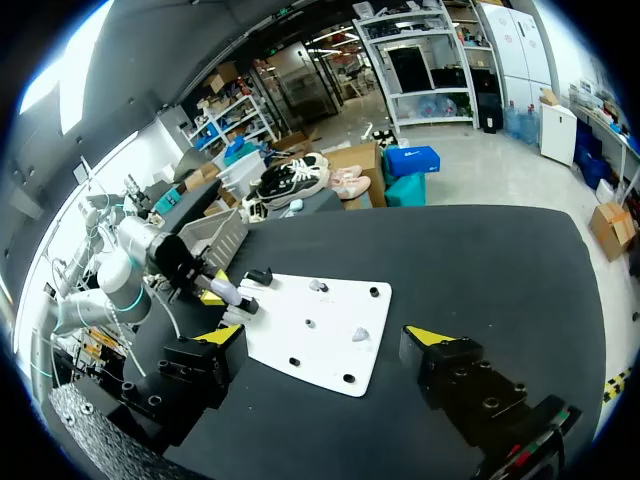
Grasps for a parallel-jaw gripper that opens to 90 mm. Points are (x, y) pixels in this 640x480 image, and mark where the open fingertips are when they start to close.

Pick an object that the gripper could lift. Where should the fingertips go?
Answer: [[253, 289], [262, 270]]

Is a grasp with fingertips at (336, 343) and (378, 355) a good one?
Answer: No

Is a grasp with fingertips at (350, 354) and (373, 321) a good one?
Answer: Yes

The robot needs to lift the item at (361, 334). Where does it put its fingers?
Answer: [[353, 330], [371, 345]]

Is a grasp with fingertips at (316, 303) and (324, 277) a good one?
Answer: Yes

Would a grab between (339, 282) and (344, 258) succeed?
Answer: No

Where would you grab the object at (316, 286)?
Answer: [[305, 302], [337, 277]]

